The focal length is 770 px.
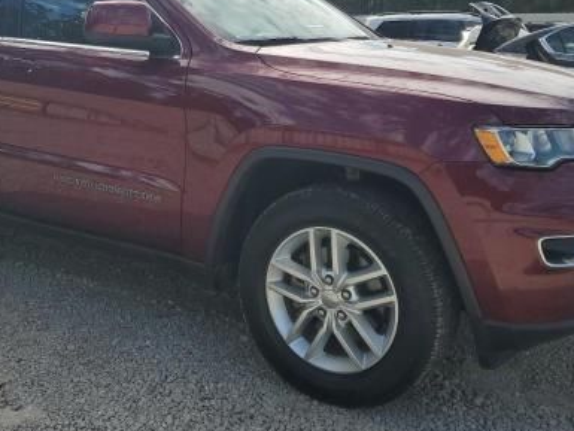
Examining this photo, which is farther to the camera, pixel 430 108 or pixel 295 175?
pixel 295 175

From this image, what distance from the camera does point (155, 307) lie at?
395cm

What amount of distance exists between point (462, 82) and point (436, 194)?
0.44m

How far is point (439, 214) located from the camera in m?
2.70

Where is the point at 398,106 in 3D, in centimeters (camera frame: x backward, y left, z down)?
(-274, -39, -38)

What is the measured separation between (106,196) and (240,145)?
0.78m

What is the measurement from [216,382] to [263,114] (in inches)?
44.2

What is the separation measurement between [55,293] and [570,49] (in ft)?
24.0

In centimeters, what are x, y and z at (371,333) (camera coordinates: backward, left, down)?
(-292, -31, 43)

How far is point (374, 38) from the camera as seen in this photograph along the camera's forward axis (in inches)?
161

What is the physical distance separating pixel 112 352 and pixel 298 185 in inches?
44.4

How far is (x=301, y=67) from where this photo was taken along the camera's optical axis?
301cm

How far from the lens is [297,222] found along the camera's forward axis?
9.65 ft

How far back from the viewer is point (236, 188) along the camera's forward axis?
3.07 meters

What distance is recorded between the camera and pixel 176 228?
3.29 meters

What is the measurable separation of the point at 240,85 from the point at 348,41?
915 millimetres

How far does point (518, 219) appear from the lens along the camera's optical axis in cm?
260

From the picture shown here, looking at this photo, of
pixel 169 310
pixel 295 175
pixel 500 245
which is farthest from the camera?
pixel 169 310

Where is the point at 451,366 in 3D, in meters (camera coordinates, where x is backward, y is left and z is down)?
(-3.45, -0.70, 0.65)

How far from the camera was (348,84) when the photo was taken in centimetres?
286

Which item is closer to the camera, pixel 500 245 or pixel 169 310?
pixel 500 245

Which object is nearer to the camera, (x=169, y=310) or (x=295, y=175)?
(x=295, y=175)

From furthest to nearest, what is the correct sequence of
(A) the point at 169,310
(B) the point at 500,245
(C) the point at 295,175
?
(A) the point at 169,310, (C) the point at 295,175, (B) the point at 500,245
